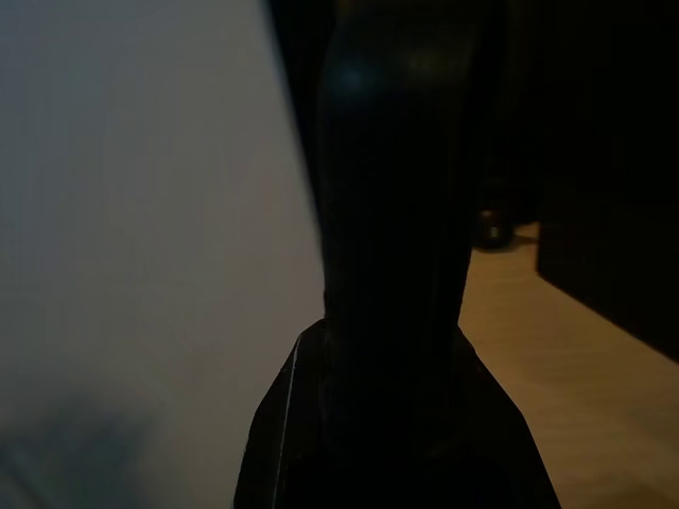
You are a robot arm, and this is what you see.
I need to know if the spot at pixel (627, 443) is closer than 1.2 m to the camera.
Answer:
Yes.
I need to know if the spot at pixel (228, 139) is closer than 0.2 m to the camera.
Answer:
No.
I need to know if the spot at pixel (152, 208) is closer than 0.7 m to the camera.
Answer:
Yes.
I need to know if the spot at pixel (284, 415) is closer than 0.042 m to the camera.
Answer:
No.
I need to know if the spot at pixel (302, 404) is closer than 0.2 m to the camera.
Answer:
Yes.
I need to know if the spot at pixel (261, 212) is closer than 0.2 m to the camera.
Answer:
No.
